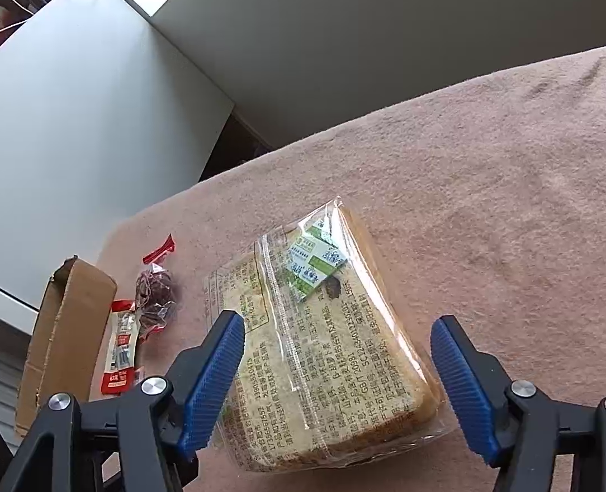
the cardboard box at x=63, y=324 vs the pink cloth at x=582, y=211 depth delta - 0.20 m
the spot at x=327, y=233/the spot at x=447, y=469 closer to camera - the spot at x=447, y=469
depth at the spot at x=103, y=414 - 0.07 m
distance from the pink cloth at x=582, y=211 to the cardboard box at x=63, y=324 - 0.44 m
